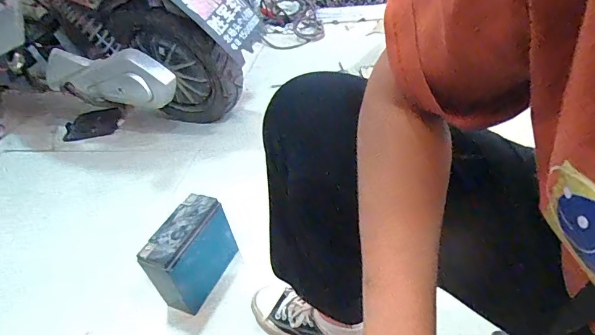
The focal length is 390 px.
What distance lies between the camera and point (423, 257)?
1.023 feet

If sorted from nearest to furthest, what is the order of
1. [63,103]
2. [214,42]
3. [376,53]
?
[214,42]
[63,103]
[376,53]

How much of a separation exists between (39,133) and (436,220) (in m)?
1.49

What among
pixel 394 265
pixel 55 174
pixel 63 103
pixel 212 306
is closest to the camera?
pixel 394 265

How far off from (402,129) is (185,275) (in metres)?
0.56

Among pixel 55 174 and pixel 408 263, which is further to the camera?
pixel 55 174

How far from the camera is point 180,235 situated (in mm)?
741

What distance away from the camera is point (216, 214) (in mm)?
798

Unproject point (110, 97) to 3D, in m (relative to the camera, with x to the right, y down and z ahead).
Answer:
(-0.543, -0.202, 1.146)

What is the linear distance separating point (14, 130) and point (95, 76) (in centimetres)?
58.5

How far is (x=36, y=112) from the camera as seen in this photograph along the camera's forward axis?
4.570 feet

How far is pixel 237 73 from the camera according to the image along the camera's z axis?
1.17 metres

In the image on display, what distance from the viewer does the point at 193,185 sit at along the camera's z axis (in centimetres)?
119.3

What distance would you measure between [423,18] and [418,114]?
0.07 meters

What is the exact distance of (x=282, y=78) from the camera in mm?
1680

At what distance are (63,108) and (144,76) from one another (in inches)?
23.17

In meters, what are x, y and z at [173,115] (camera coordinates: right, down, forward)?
(-0.419, -0.176, 1.333)

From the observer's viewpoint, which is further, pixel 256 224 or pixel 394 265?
pixel 256 224

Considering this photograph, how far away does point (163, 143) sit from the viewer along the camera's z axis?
1.27 meters

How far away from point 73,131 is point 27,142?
15.7 centimetres

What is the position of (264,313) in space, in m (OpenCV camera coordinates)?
(-0.062, 0.271, 0.735)

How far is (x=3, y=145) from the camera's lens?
133.9 centimetres

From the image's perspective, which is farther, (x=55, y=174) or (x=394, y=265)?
(x=55, y=174)
